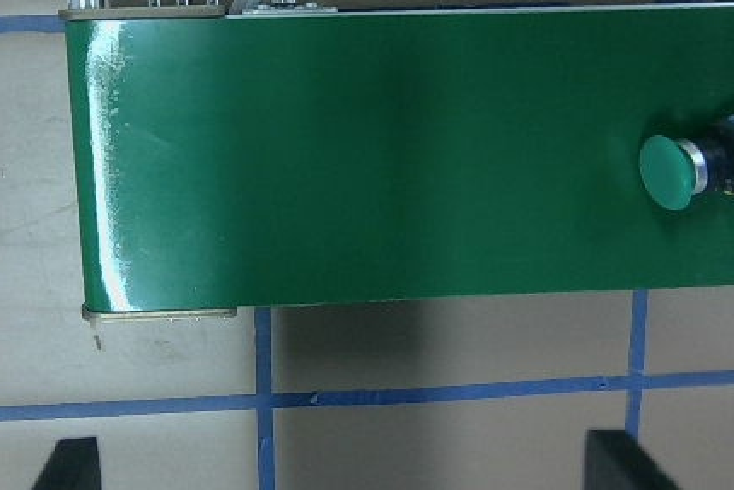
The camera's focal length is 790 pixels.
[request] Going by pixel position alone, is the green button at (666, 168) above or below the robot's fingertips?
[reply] above
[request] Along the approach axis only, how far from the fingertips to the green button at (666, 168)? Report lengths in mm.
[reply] about 245 millimetres
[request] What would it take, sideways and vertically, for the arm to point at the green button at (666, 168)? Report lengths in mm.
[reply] 183 millimetres right, then 30 millimetres up
